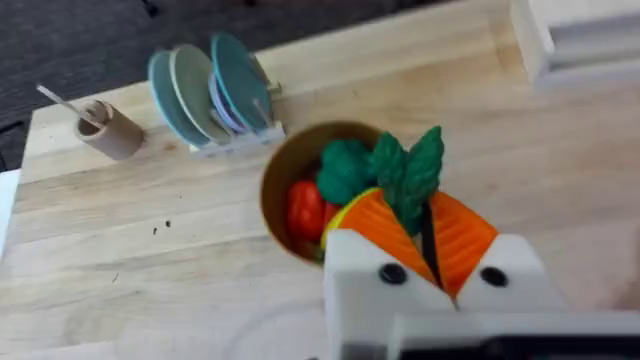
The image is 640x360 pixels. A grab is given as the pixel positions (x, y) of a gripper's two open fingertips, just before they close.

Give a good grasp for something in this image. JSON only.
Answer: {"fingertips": [[88, 159], [112, 102]]}

